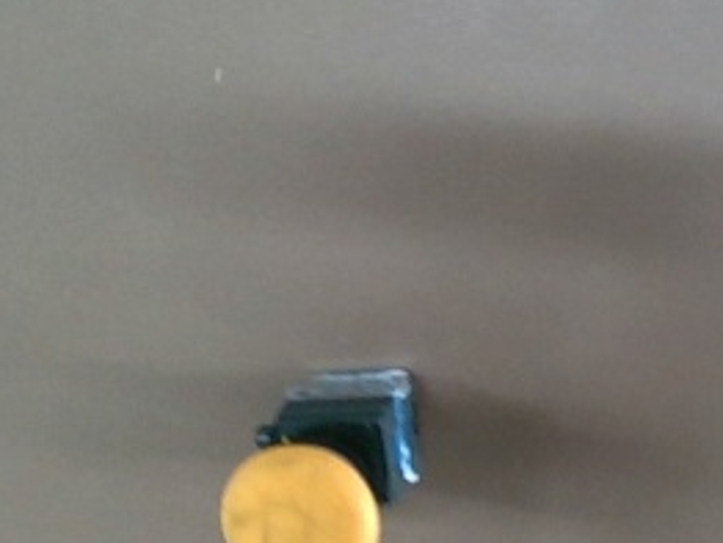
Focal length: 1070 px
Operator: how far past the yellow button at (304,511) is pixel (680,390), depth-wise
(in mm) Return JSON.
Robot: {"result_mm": 53}
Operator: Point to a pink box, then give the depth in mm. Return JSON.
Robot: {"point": null, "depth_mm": null}
